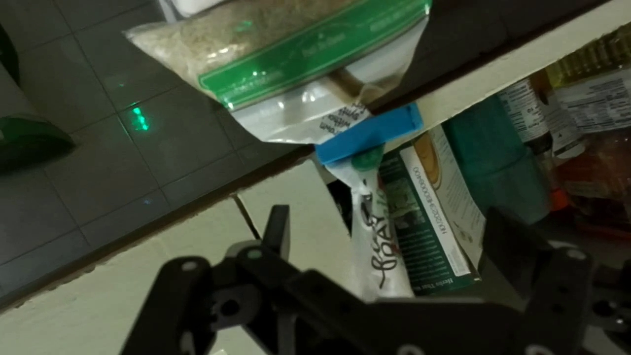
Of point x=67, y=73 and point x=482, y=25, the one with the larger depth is point x=482, y=25.
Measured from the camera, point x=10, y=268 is 44.7 cm away.
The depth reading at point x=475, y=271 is 25.2 cm.
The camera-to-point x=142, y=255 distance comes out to 18.2 cm.
